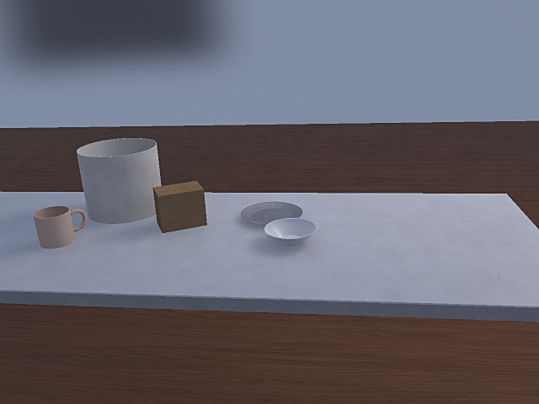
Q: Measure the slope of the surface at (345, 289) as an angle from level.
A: 0°
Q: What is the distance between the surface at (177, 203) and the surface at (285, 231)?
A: 25.6 centimetres
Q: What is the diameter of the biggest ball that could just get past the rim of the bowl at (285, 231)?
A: 11.2 centimetres
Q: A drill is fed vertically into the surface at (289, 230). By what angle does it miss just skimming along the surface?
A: 51°
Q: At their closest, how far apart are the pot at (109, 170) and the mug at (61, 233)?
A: 5.6 centimetres
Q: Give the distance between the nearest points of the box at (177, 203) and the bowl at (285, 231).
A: 16.5 centimetres
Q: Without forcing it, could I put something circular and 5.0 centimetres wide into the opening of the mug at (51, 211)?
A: Yes
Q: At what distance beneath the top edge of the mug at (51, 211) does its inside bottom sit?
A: 7.0 centimetres
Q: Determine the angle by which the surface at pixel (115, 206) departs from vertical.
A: 1°
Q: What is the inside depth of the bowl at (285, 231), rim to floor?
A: 2.9 centimetres
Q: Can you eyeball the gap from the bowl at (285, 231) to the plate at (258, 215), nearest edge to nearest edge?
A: 2.4 centimetres
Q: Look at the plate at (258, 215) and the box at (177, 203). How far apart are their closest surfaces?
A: 8.3 centimetres
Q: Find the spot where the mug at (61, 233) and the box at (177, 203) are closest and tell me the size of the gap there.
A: 15.7 centimetres
